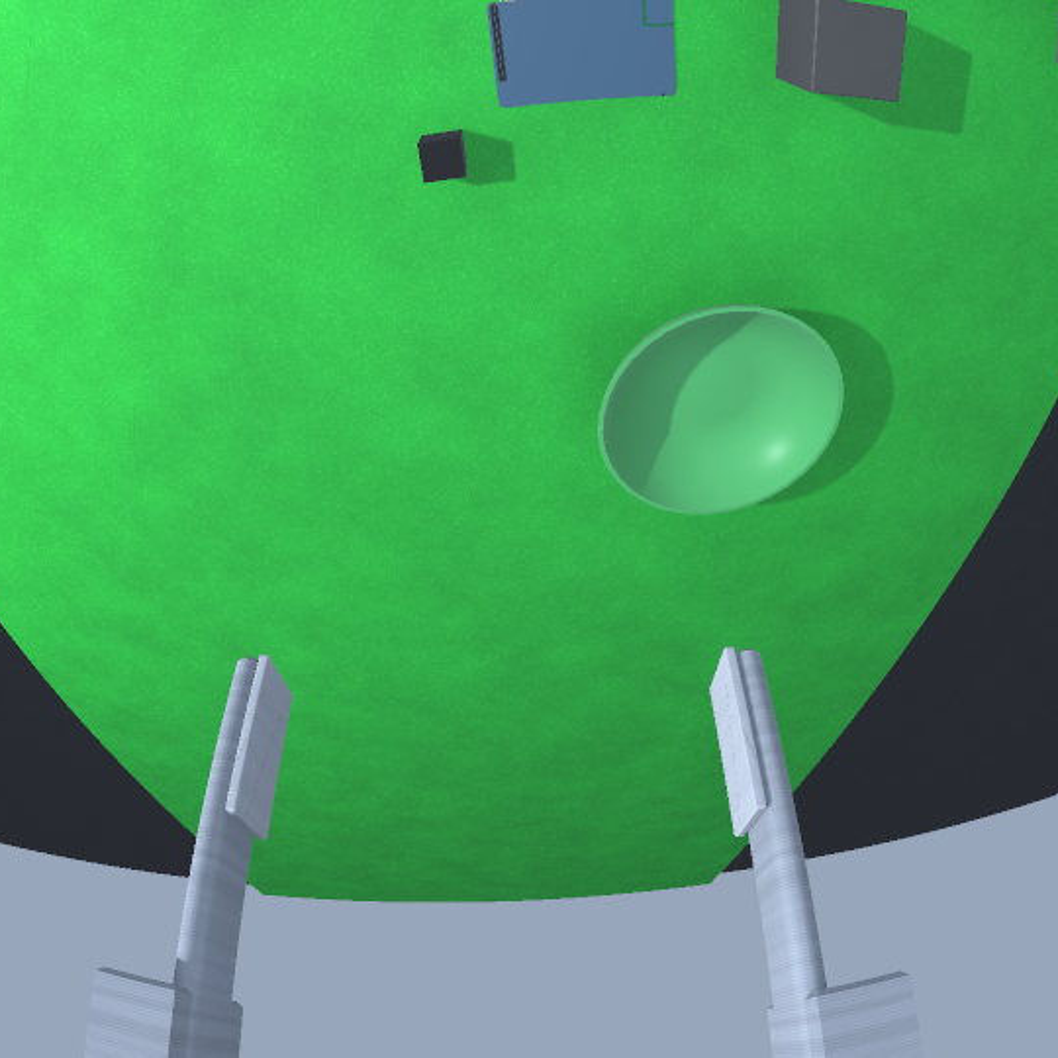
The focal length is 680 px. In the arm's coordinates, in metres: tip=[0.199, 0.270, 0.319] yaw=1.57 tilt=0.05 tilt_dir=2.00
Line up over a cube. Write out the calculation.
Cube: pixel (441, 155)
Going straight down, the gripper lands at: (490, 212)
Error right in the picture ≈ -0.021 m
Error up in the picture ≈ 0.038 m
Picture right, in the arm's axes = (cos(yaw), sin(yaw)) = (cos(1.57), sin(1.57)) = (0.001, 1.000)
Picture up, in the arm's axes = (-sin(yaw), cos(yaw)) = (-1.000, 0.001)
Move = error right × picture right + error up × picture up = -0.021 × (0.001, 1.000) + 0.038 × (-1.000, 0.001) = (-0.038, -0.021) m
New position = tip + move = (0.199, 0.270) + (-0.038, -0.021) = (0.161, 0.249) m
Length of the move = √((-0.038)² + (-0.021)²) = 0.043 m
Lined up before moving (within 0.02 m)? 0.043 ≥ 0.02, so no
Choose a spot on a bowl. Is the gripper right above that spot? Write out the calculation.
Bowl: pixel (720, 408)
Going straight down, the gripper lands at: (490, 212)
Error right in the picture ≈ 0.136 m
Error up in the picture ≈ -0.129 m
Picture right, in the arm's axes = (cos(yaw), sin(yaw)) = (cos(1.57), sin(1.57)) = (0.001, 1.000)
Picture up, in the arm's axes = (-sin(yaw), cos(yaw)) = (-1.000, 0.001)
Move = error right × picture right + error up × picture up = 0.136 × (0.001, 1.000) + (-0.129) × (-1.000, 0.001) = (0.129, 0.136) m
New position = tip + move = (0.199, 0.270) + (0.129, 0.136) = (0.328, 0.406) m
Length of the move = √(0.129² + 0.136²) = 0.187 m
Lined up (within 0.02 m)? 0.187 ≥ 0.02, so no
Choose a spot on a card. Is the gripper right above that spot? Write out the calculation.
Card: pixel (580, 49)
Going straight down, the gripper lands at: (490, 212)
Error right in the picture ≈ 0.045 m
Error up in the picture ≈ 0.085 m
Picture right, in the arm's axes = (cos(yaw), sin(yaw)) = (cos(1.57), sin(1.57)) = (0.001, 1.000)
Picture up, in the arm's axes = (-sin(yaw), cos(yaw)) = (-1.000, 0.001)
Move = error right × picture right + error up × picture up = 0.045 × (0.001, 1.000) + 0.085 × (-1.000, 0.001) = (-0.085, 0.045) m
New position = tip + move = (0.199, 0.270) + (-0.085, 0.045) = (0.114, 0.315) m
Length of the move = √((-0.085)² + 0.045²) = 0.096 m
Lined up (within 0.02 m)? 0.096 ≥ 0.02, so no
